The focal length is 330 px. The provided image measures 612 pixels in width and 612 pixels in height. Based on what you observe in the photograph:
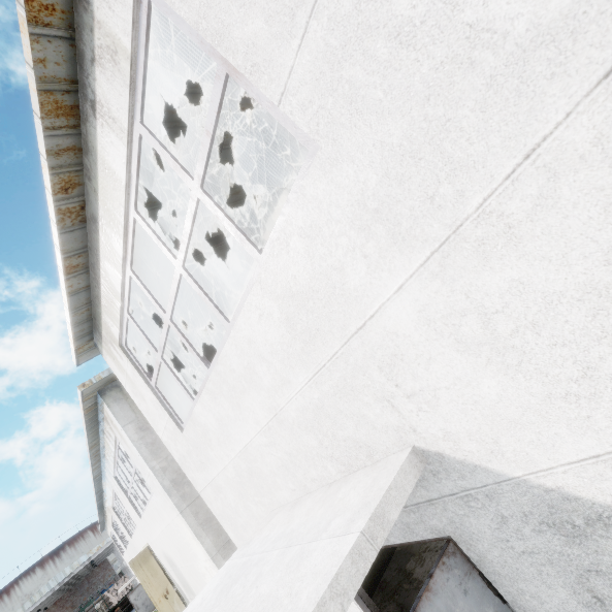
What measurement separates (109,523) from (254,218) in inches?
1121

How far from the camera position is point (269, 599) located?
2.17 metres

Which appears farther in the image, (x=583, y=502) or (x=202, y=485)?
(x=202, y=485)

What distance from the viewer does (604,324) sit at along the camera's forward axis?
147 cm

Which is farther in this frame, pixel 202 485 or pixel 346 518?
pixel 202 485

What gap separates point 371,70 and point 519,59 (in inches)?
27.0

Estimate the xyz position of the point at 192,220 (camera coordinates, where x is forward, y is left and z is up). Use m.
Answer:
(3.35, 1.14, 0.86)

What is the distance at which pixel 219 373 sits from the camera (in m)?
4.12

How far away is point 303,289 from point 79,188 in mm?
3923

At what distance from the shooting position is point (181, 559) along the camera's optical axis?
36.6 feet

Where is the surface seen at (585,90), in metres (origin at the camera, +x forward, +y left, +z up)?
(1.23, -1.07, 0.82)

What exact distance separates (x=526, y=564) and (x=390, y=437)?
117 centimetres

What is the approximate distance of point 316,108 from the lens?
197 cm

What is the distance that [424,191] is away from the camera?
175 centimetres

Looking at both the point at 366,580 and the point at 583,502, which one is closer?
the point at 583,502

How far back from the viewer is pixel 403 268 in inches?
78.8

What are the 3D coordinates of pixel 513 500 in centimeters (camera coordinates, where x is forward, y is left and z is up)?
(211, -134, -125)

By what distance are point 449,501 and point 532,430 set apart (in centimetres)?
99

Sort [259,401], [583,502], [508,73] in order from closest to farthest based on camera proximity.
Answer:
[508,73], [583,502], [259,401]

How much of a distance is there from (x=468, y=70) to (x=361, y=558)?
8.35 feet

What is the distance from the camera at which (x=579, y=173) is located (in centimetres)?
133

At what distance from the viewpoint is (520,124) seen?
1393mm

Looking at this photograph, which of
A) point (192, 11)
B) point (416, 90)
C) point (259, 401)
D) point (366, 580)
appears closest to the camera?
point (416, 90)
